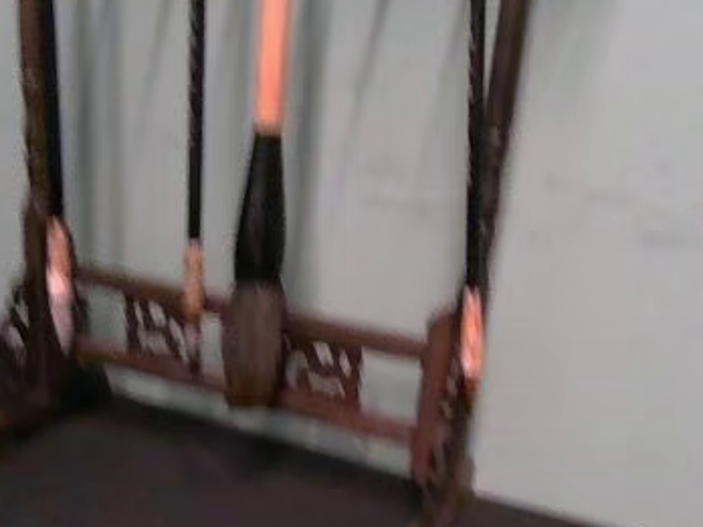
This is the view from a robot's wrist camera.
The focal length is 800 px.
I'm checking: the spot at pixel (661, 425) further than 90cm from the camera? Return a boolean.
False
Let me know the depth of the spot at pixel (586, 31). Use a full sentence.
Relative to the camera, the spot at pixel (586, 31) sits at a depth of 36.7cm.
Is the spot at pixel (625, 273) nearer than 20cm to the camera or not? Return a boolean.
False
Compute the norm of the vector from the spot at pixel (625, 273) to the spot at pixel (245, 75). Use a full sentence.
The direct distance between the spot at pixel (625, 273) and the spot at pixel (245, 75) works out to 22.7cm.
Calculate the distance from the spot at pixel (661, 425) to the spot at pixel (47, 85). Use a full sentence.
The vector from the spot at pixel (661, 425) to the spot at pixel (47, 85) has a length of 35.8cm.
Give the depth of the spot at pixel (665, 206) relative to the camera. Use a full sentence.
Looking through the camera, the spot at pixel (665, 206) is about 37.0cm away.
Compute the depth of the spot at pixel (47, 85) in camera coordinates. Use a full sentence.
The spot at pixel (47, 85) lies at roughly 41.8cm from the camera.
